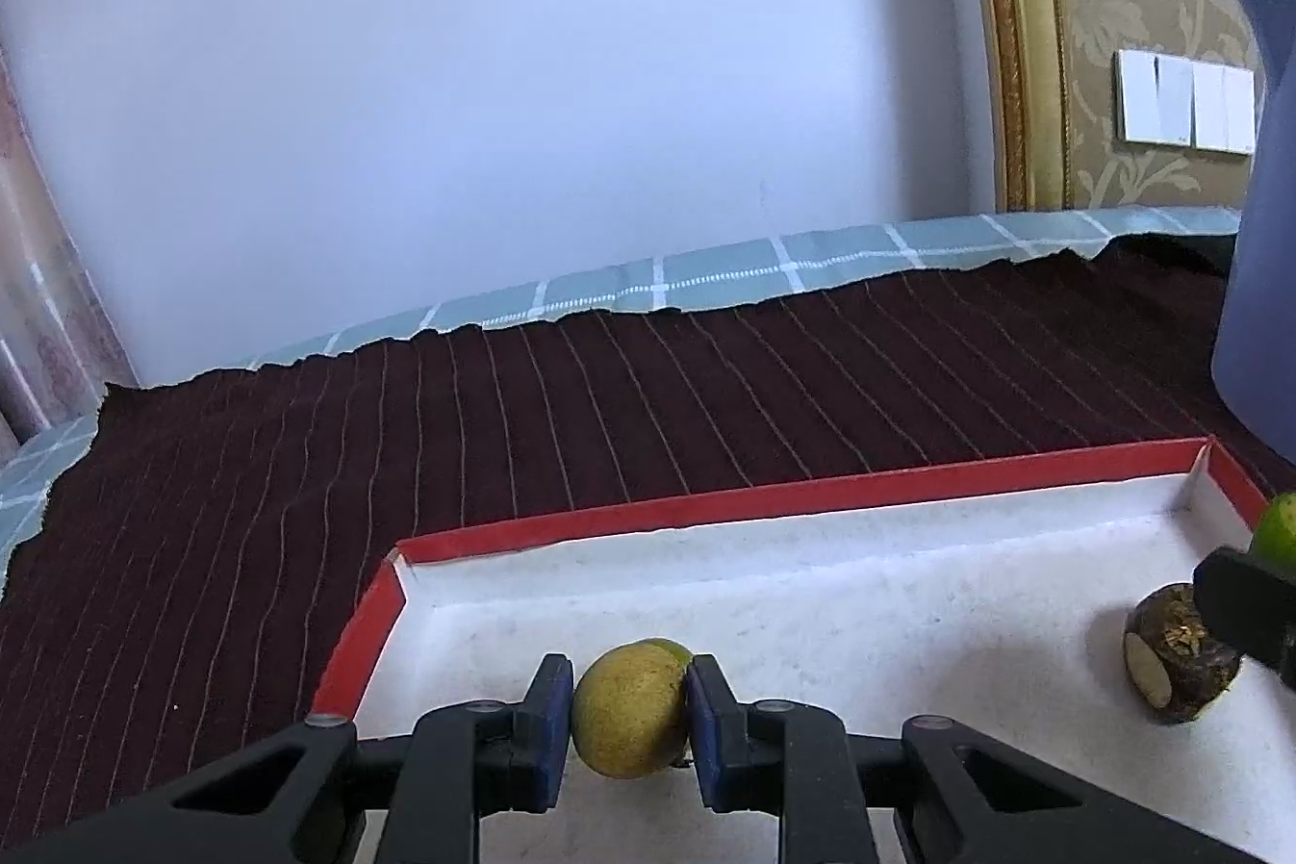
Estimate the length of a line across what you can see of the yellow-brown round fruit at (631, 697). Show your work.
True size ≈ 2.7 cm
Edges: (626, 779), (635, 642)
Size in pixels = √((635 − 626)² + (779 − 642)²) = 137 px
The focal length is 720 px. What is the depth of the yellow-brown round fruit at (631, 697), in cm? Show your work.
Distance from the camera = focal length × true size / size in pixels = 720 × 2.7 / 137 = 14.2 cm
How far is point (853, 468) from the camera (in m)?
0.291
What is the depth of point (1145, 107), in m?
0.464
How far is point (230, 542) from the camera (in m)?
0.345
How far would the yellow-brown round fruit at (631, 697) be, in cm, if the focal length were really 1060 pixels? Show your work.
Distance from the camera = focal length × true size / size in pixels = 1060 × 2.7 / 137 = 20.9 cm
